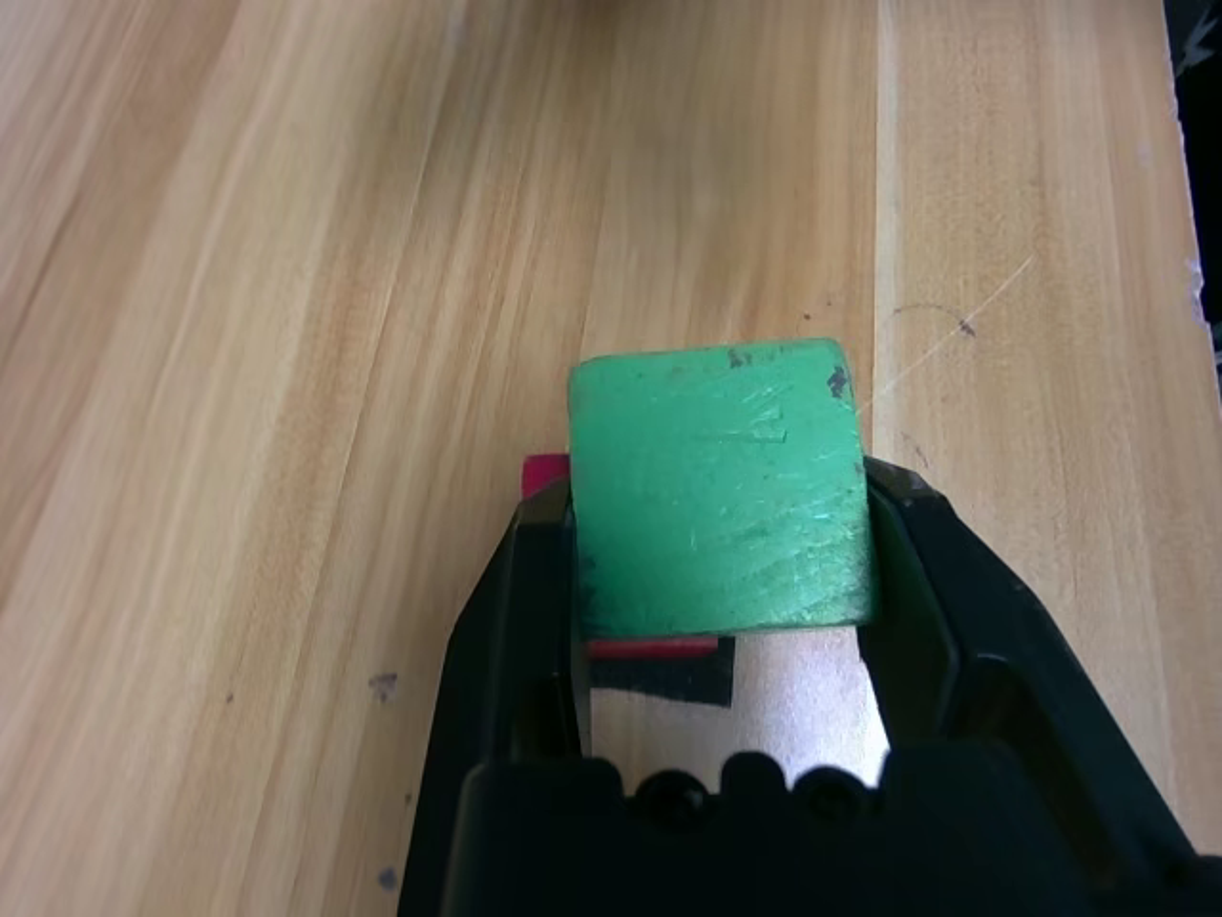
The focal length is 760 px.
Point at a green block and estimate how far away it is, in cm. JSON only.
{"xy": [718, 476], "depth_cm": 11.3}
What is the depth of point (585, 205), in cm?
22.3
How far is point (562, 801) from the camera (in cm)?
6.0
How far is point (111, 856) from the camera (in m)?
0.173
